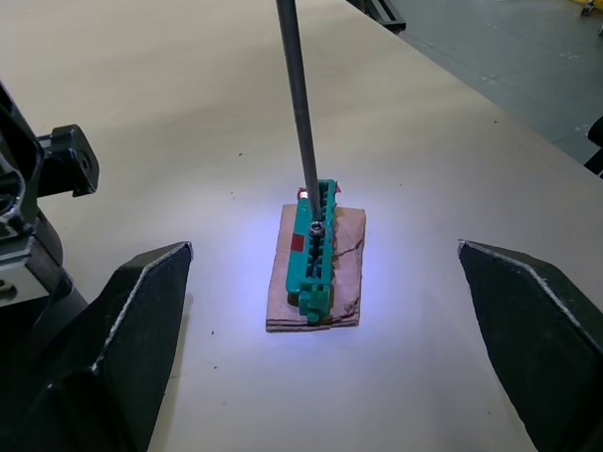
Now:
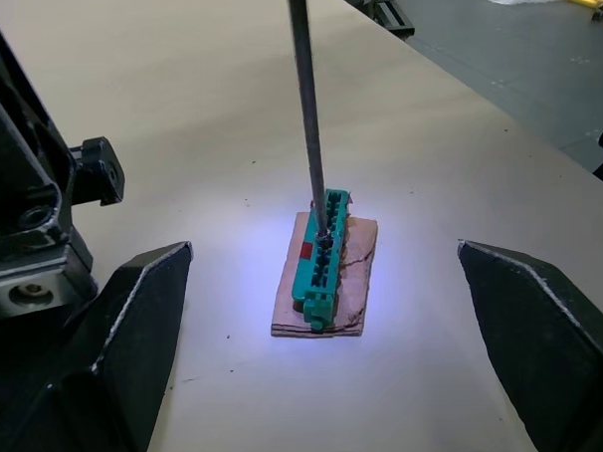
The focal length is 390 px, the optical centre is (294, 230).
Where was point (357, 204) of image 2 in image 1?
[346, 194]
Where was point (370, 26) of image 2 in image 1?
[361, 18]
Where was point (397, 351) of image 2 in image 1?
[392, 346]
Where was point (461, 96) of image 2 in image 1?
[454, 85]
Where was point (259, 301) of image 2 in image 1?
[248, 296]
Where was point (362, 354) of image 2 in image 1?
[356, 350]
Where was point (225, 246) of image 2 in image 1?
[213, 240]
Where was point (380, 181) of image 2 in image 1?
[373, 172]
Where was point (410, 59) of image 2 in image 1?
[402, 49]
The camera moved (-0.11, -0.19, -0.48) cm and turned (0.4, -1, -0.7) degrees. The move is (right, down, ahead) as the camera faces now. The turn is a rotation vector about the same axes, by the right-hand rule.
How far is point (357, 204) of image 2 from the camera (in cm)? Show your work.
Same point in image 1: (346, 194)
Lens distortion: small
Corrected for the turn = (346, 194) rotated by (-0.4, 1, 0.7) degrees = (353, 197)
Disparity in y = 197 - 204 = -7 px, too small to triangulate
Estimated depth: about 15.6 cm
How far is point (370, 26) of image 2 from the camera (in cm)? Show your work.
Same point in image 1: (361, 18)
Lens distortion: small
Corrected for the turn = (361, 18) rotated by (-0.4, 1, 0.7) degrees = (370, 22)
Disparity in y = 22 - 26 = -4 px, too small to triangulate
Estimated depth: about 29.9 cm
